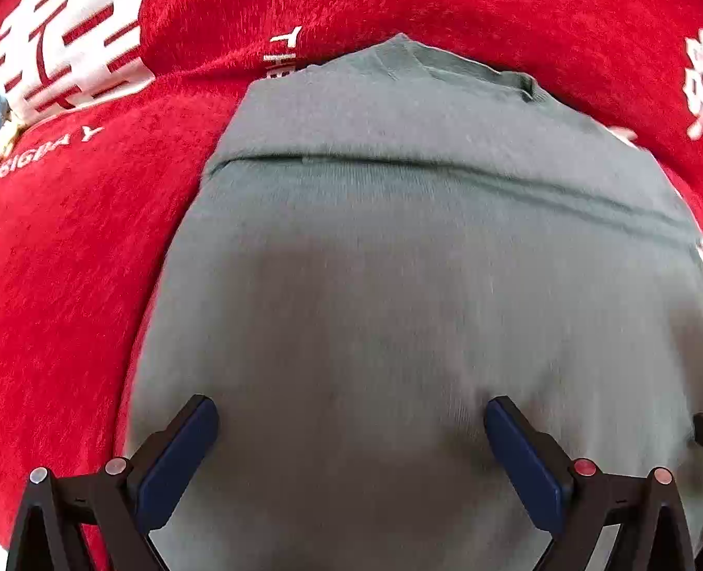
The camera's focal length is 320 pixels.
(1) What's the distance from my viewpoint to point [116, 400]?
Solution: approximately 11.2 cm
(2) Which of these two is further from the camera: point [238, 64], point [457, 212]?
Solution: point [238, 64]
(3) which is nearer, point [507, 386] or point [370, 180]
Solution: point [507, 386]
